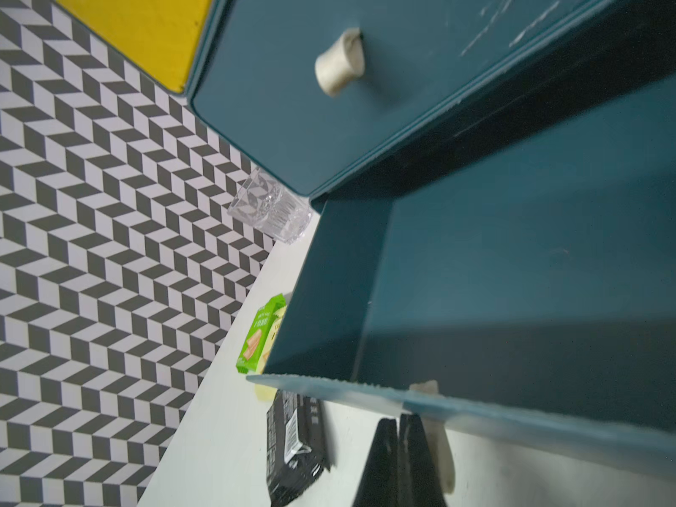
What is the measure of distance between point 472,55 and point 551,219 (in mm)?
64

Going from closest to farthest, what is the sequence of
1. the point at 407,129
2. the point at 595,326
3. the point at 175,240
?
the point at 595,326 < the point at 407,129 < the point at 175,240

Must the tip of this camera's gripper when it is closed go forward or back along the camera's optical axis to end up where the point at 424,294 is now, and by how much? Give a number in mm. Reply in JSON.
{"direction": "forward", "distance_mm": 47}

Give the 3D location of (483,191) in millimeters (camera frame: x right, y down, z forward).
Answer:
(74, -29, 138)

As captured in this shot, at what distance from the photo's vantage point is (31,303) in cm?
38.7

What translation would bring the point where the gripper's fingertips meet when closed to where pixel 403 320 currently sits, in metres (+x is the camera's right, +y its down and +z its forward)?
(0.020, -0.021, 0.050)

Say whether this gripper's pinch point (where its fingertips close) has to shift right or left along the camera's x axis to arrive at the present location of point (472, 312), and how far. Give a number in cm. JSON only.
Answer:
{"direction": "right", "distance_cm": 4.2}

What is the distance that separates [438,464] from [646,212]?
0.320 feet

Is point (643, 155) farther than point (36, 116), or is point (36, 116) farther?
point (36, 116)

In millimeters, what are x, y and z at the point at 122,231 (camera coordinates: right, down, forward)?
(-306, -29, 442)

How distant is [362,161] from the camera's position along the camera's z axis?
0.138m

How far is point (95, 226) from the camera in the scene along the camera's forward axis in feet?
1.399

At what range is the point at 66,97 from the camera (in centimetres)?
42.1

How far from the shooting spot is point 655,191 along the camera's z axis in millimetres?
82

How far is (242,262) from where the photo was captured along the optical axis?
533 mm

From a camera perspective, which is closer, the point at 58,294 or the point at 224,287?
the point at 58,294

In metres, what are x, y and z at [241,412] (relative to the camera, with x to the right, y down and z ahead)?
(-0.098, 0.154, 0.303)

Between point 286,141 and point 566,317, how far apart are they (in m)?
0.137

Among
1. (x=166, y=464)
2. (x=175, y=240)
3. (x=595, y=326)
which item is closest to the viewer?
(x=595, y=326)

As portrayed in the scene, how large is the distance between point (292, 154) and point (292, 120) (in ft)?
0.066

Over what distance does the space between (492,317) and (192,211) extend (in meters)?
0.498

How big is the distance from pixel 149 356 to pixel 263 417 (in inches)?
10.81

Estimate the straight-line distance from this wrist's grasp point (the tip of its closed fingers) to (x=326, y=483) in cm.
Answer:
9.0

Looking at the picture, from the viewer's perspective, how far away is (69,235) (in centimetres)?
41.1

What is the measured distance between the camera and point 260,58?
11.4 cm

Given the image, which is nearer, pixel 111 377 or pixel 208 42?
pixel 208 42

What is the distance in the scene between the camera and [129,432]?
1.401 ft
